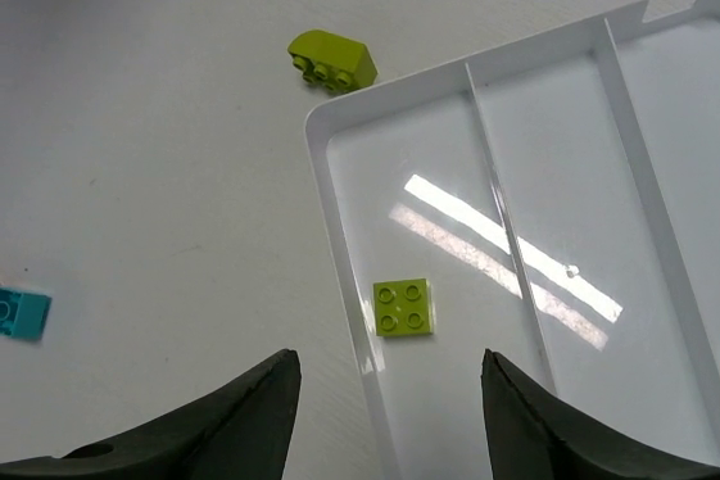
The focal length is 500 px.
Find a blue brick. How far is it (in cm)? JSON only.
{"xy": [23, 312], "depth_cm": 34.3}
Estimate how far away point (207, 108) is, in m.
0.352
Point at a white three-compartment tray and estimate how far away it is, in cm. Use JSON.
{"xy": [597, 185], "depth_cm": 30.0}
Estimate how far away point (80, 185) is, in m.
0.364
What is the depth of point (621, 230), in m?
0.295
